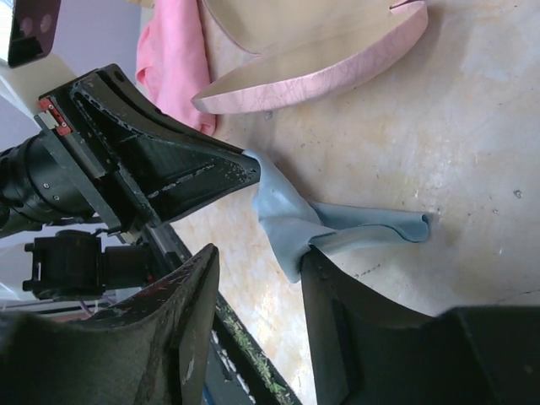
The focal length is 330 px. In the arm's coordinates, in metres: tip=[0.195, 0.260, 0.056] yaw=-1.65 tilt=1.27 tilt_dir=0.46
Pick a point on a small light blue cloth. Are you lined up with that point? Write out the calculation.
Small light blue cloth: at (297, 224)
Spot straight below the gripper: (279, 249)
Error right in the picture: about 0.001 m
Error up in the picture: about 0.012 m
Picture right, in the arm's axes = (cos(yaw), sin(yaw)) = (cos(-1.65), sin(-1.65)) = (-0.079, -0.997)
Picture up, in the arm's axes = (-sin(yaw), cos(yaw)) = (0.997, -0.079)
Move = error right * picture right + error up * picture up = 0.001 * (-0.079, -0.997) + 0.012 * (0.997, -0.079) = (0.012, -0.002) m
Target = tip + move = (0.195, 0.260) + (0.012, -0.002) = (0.207, 0.258) m
Length of the move = sqrt(0.012^2 + (-0.002)^2) = 0.012 m
Lined up (within 0.02 m)? 0.012 < 0.02, so yes
